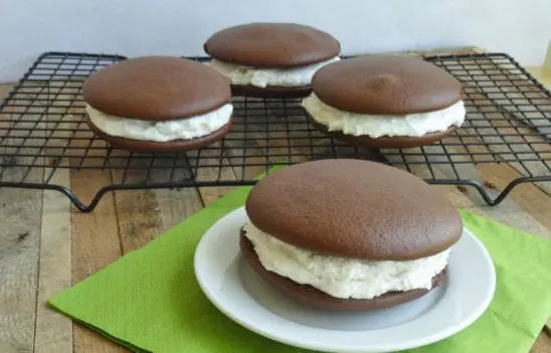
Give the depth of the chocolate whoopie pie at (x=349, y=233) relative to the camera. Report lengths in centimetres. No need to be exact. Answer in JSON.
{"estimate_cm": 45}
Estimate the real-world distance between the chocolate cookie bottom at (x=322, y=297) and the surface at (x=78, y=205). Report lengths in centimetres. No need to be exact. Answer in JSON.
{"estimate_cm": 18}
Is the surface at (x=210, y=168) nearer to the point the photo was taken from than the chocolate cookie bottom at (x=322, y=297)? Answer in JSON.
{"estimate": false}
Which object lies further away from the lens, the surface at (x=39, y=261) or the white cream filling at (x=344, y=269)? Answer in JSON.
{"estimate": "surface at (x=39, y=261)"}
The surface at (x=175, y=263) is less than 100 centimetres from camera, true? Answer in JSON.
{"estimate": true}
